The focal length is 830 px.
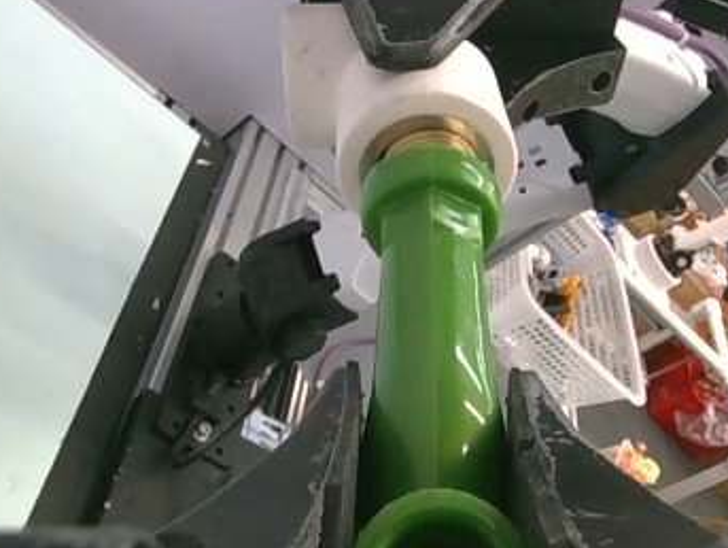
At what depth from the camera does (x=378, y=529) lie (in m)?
0.104

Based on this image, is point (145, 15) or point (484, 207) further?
point (145, 15)

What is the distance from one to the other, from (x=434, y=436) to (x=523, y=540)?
21 millimetres

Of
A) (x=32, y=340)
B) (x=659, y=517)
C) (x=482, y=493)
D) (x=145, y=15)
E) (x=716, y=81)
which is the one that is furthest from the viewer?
(x=145, y=15)

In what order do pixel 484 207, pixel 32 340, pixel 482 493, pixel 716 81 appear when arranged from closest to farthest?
pixel 482 493 < pixel 484 207 < pixel 716 81 < pixel 32 340

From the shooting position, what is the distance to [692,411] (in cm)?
336.1

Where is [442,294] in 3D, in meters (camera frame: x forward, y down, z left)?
(0.136, 0.003, -0.013)

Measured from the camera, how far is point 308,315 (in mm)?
599

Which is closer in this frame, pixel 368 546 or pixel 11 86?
pixel 368 546

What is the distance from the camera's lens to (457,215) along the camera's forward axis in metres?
0.149

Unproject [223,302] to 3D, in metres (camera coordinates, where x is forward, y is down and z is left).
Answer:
(0.683, 0.023, 0.111)

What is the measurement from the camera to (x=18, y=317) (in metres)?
0.590

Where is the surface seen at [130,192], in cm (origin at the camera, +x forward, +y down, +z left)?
(73.2, -7.0, 19.7)

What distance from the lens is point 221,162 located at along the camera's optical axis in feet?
2.812

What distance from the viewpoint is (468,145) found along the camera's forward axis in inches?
6.36

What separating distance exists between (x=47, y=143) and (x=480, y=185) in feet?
2.007

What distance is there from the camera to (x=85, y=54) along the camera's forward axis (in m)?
0.784

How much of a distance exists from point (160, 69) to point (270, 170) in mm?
151

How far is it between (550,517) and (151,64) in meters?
0.858

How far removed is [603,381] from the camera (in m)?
1.031

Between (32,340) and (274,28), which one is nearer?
(32,340)

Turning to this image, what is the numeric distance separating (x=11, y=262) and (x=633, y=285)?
112.7cm

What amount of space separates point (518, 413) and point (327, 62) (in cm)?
9.5
